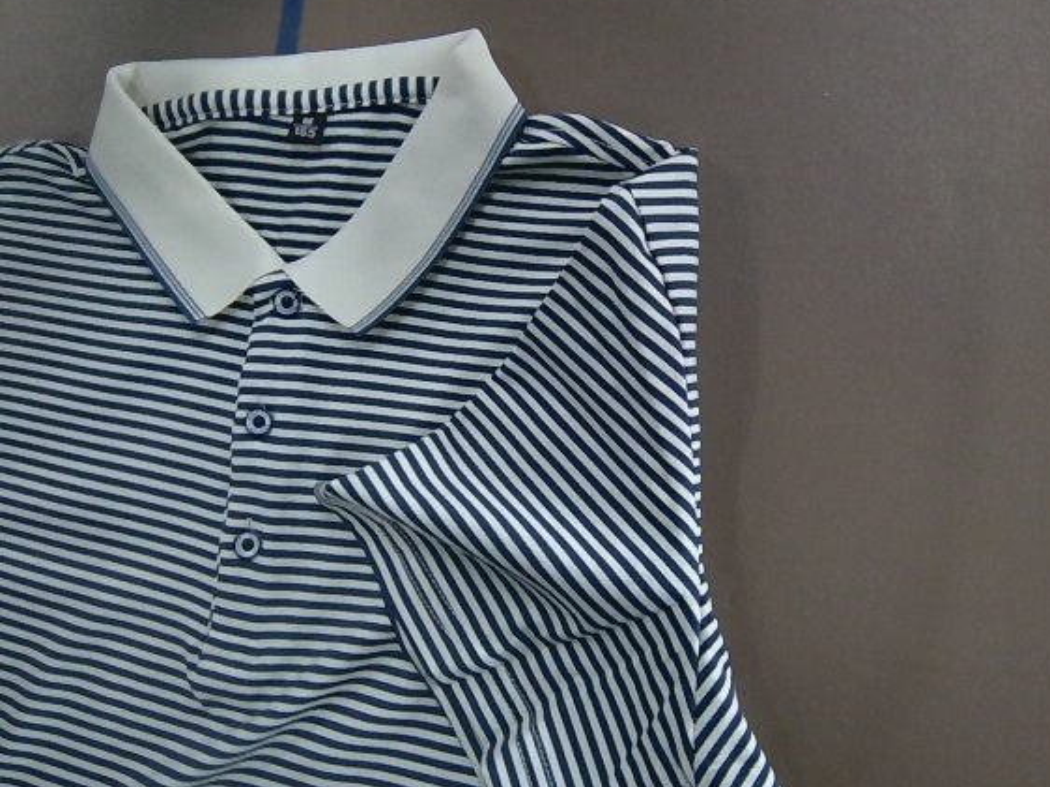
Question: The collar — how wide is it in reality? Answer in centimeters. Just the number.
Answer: 11.0

